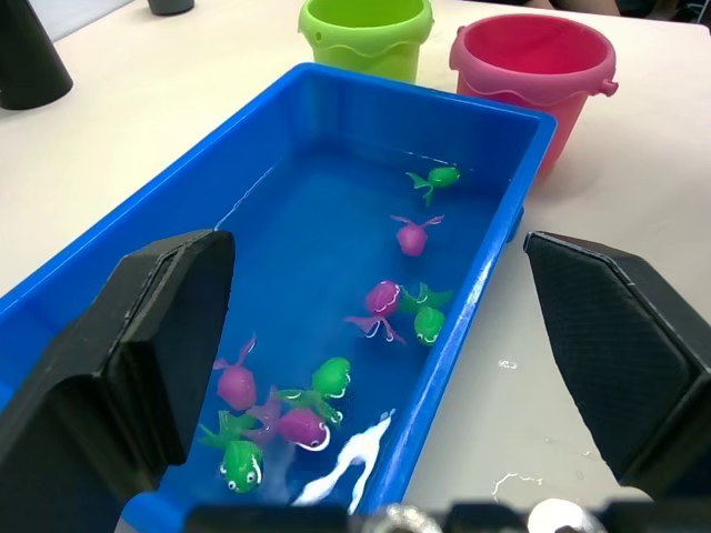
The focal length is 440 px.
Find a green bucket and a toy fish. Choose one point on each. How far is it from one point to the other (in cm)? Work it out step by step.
Green bucket: pixel (373, 38), depth ≈ 35.6 cm
Toy fish: pixel (442, 177), depth ≈ 32.6 cm
Difference across the image ≈ 12.9 cm
Depth difference = 35.6 - 32.6 = 3.0 cm
Total distance = sqrt(difference across the image^2 + depth difference^2) = sqrt(12.9^2 + 3.0^2) = 13.2 cm
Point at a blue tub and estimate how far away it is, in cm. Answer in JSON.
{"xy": [300, 174], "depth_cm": 35.6}
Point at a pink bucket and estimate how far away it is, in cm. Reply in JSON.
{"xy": [539, 61], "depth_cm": 37.9}
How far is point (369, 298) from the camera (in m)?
0.255
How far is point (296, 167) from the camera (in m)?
0.360
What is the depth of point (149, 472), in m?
0.065
